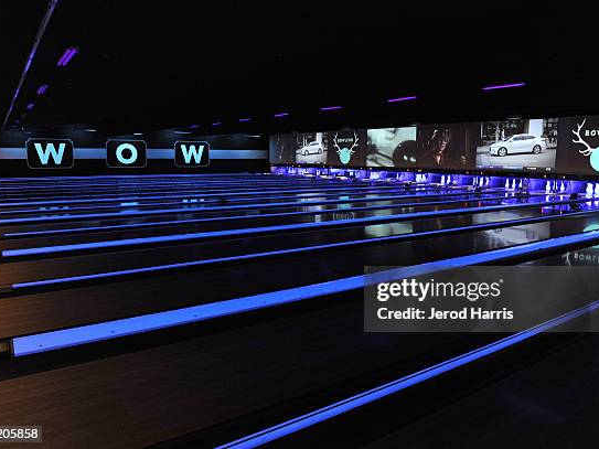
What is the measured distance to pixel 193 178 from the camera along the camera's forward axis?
14.5m

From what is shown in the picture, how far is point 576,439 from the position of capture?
5.35 ft

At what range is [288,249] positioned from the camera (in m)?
4.42

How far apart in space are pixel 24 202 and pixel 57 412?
714 cm

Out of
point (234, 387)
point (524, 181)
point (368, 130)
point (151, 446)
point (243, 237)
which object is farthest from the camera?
point (368, 130)

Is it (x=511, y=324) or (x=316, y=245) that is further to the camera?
(x=316, y=245)

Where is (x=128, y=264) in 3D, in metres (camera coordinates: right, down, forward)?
(-1.42, 0.33, 3.91)

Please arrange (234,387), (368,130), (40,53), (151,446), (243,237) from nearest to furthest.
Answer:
(151,446) → (234,387) → (40,53) → (243,237) → (368,130)

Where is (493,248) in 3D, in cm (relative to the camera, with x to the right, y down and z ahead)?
(182, 23, 440)

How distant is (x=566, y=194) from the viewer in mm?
8950

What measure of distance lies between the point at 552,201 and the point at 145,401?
8.33 meters

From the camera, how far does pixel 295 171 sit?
54.8 feet

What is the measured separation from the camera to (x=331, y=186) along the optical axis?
35.5ft

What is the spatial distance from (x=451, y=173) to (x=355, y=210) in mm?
5128

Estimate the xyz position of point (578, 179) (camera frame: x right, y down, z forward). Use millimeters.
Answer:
(5156, -836, 8629)

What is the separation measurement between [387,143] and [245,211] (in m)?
6.77

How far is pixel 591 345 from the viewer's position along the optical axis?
2.41 meters

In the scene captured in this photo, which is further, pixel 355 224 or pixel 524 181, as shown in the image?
pixel 524 181

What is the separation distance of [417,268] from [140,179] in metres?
11.8

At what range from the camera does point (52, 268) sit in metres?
3.77

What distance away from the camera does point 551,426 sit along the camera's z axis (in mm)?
1704

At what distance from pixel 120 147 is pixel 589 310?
52.6 feet

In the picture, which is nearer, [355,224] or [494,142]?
[355,224]
